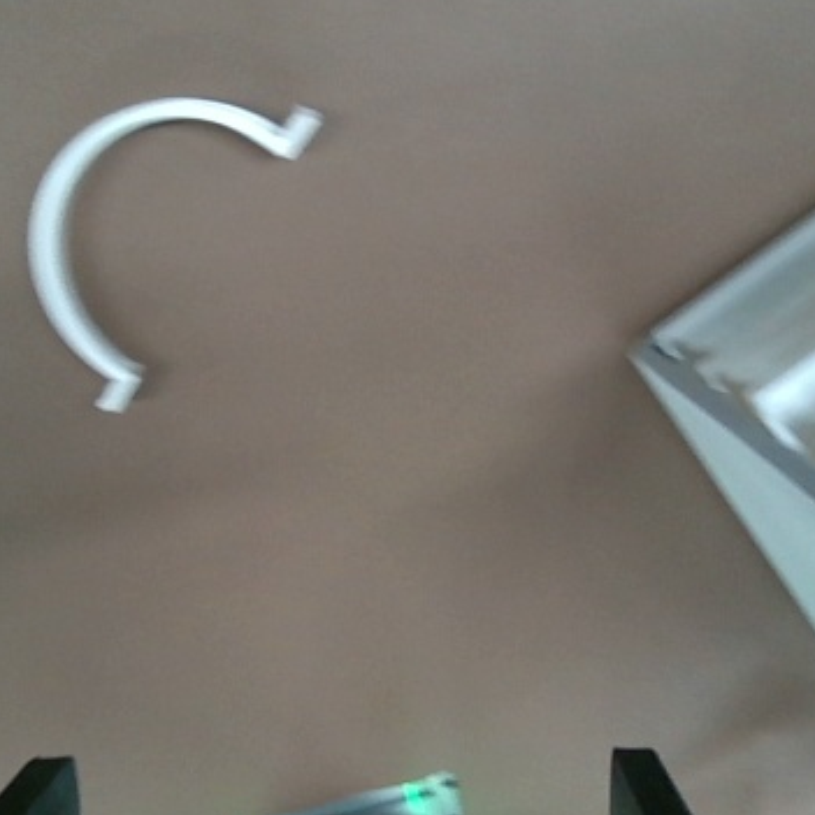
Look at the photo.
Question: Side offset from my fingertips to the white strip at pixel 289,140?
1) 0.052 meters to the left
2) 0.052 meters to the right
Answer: 1)

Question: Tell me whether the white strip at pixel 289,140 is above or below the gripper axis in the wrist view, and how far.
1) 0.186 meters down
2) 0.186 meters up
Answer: 2)

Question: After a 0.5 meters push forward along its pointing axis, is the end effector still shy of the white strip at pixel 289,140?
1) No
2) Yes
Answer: 1)

